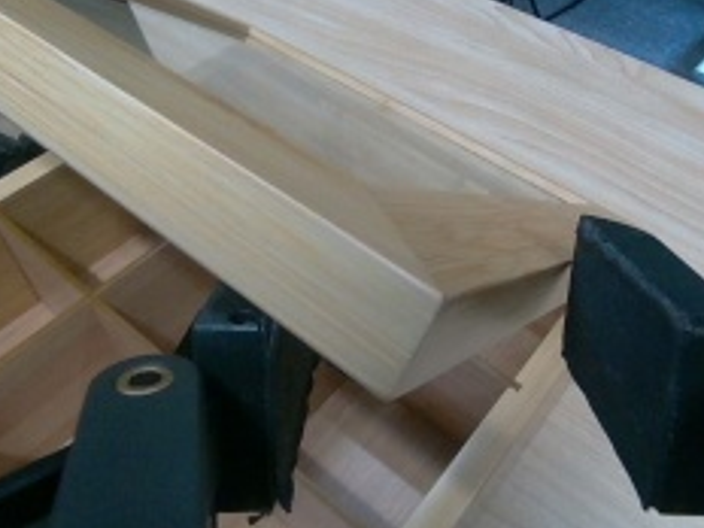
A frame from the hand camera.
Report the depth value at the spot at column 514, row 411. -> Roughly 21 centimeters.
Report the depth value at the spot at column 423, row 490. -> Roughly 27 centimeters.
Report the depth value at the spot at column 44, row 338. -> Roughly 24 centimeters.
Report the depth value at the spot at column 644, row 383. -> Roughly 8 centimeters.
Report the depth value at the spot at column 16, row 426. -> Roughly 25 centimeters.
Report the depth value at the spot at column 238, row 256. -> Roughly 8 centimeters.
